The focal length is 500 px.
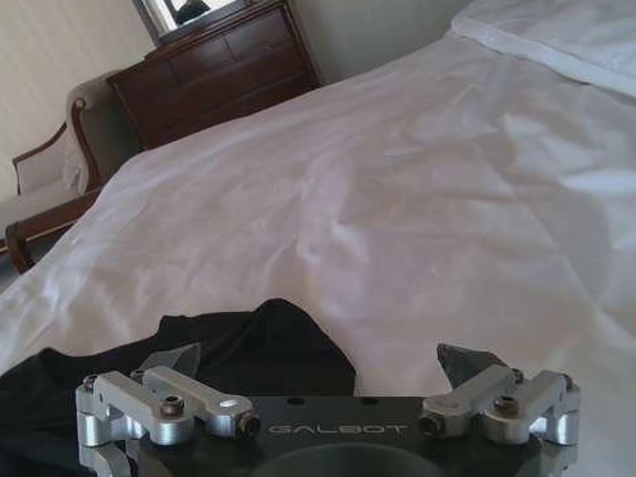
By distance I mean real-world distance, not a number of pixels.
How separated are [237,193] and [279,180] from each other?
0.282 feet

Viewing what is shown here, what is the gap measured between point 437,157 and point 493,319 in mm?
332

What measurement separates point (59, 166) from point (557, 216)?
367.6cm

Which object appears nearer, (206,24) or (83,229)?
(83,229)

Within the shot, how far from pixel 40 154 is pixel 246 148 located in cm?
300.1

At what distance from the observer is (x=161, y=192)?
42.37 inches

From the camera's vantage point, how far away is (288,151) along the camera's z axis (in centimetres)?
98.4

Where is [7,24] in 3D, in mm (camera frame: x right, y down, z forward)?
(-2059, -1418, 3205)

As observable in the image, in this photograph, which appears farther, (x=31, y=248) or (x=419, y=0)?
(x=419, y=0)

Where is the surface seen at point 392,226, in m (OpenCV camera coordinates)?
(0.085, -0.013, 0.584)

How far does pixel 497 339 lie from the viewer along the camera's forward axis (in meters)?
0.393

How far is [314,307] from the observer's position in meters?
0.520

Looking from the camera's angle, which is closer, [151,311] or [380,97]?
[151,311]

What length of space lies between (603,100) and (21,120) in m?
3.851

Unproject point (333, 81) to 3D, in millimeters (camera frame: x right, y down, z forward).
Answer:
(99, -1044, 3332)

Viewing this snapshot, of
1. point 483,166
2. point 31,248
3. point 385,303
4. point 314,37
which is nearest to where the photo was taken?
point 385,303

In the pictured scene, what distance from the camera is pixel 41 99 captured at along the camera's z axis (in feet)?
11.247

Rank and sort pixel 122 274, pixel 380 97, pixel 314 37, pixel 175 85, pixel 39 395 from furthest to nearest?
pixel 314 37
pixel 175 85
pixel 380 97
pixel 122 274
pixel 39 395

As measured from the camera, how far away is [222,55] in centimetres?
282.5

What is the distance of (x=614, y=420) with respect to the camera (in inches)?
11.09

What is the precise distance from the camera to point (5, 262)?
3.602m

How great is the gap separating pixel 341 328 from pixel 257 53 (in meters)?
2.618

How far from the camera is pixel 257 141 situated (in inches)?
44.69
